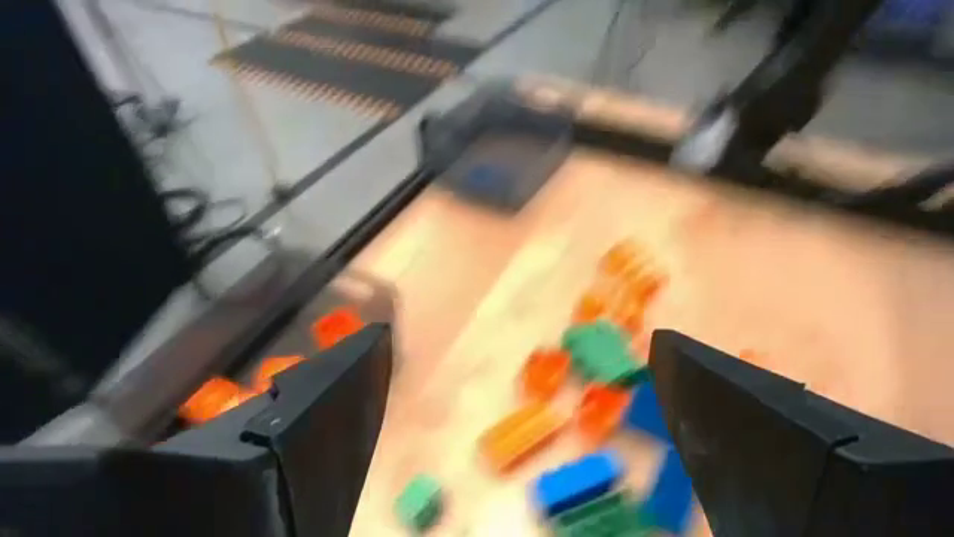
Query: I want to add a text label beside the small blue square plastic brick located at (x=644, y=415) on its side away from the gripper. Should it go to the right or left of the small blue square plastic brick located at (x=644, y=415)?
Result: right
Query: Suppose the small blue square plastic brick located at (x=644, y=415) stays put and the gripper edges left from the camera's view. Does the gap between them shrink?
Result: no
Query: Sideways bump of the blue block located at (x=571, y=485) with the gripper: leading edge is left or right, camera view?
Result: right
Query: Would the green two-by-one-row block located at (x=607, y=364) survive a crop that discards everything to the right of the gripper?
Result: no
